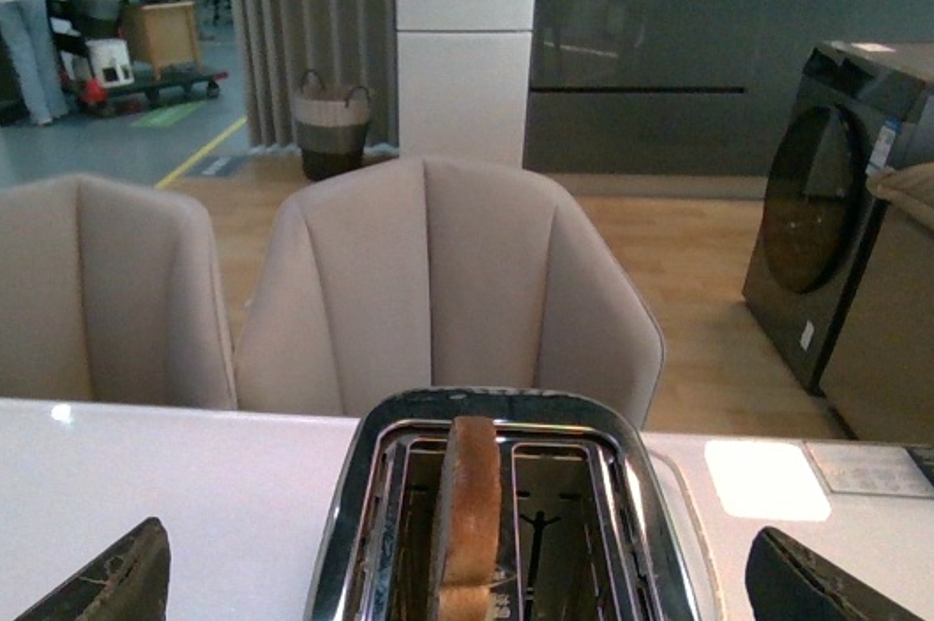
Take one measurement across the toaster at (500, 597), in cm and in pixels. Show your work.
Actual span ≈ 15.5 cm
Endpoints: (309, 597), (692, 597)
Span in pixels = 692 − 309 = 383 px
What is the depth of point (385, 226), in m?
0.858
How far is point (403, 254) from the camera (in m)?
0.871
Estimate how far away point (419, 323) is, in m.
0.896
